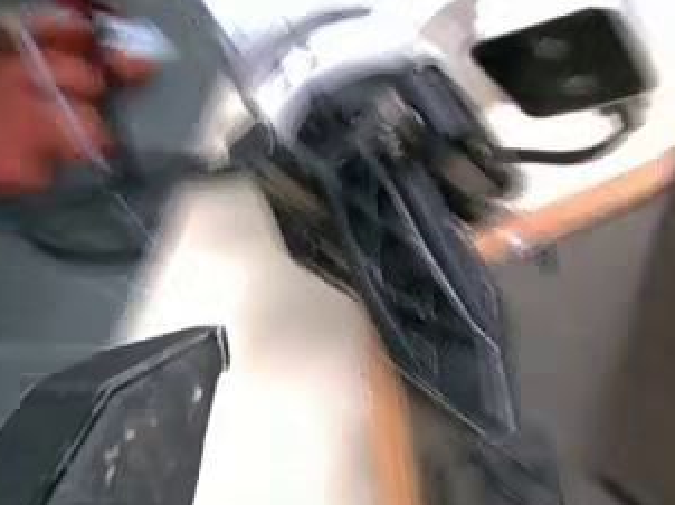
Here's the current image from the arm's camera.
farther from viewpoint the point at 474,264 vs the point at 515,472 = point at 515,472
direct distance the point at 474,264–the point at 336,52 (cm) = 7
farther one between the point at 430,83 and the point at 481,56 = point at 481,56
